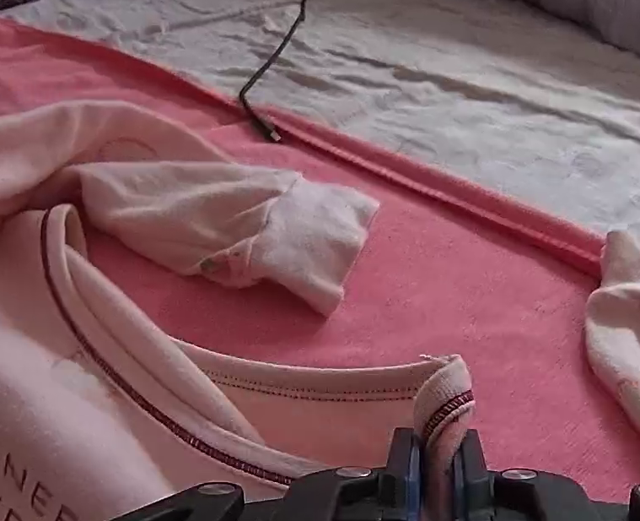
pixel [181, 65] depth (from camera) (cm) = 48.1
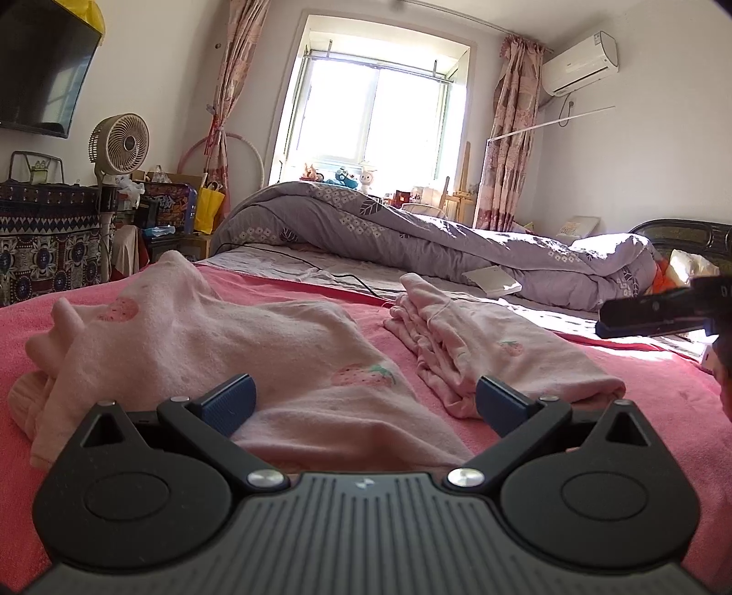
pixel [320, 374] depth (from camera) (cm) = 17.0
